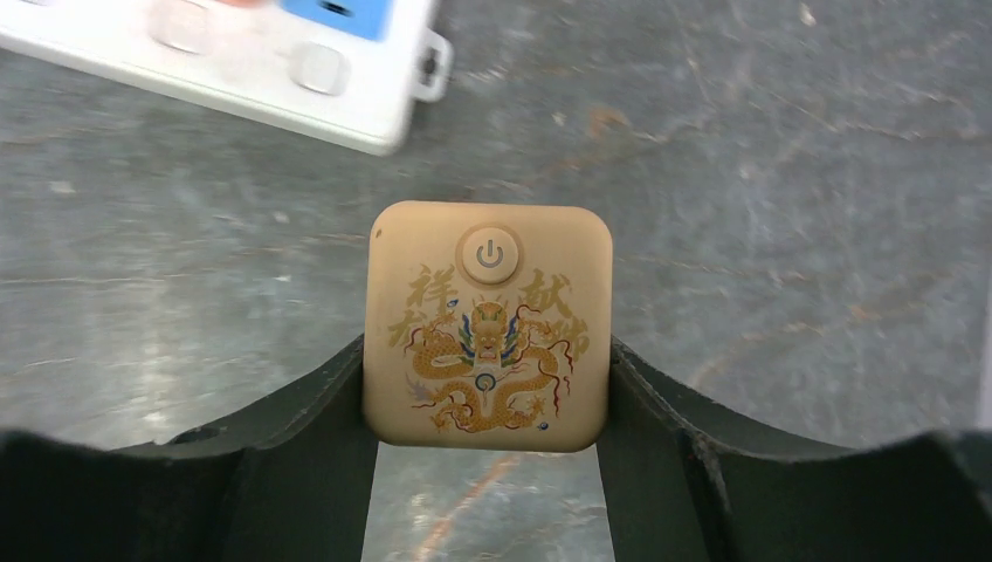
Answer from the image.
- In image terms, which way, right or left, should the gripper shift to go from the white power strip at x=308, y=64 over to the beige dragon adapter?
- right
- Which word, right or left, makes 'the white power strip is not to the ___ of the gripper' false from the camera's view?
- left
- Would it be incorrect to say the white power strip sits farther from the lens than the beige dragon adapter?
- no
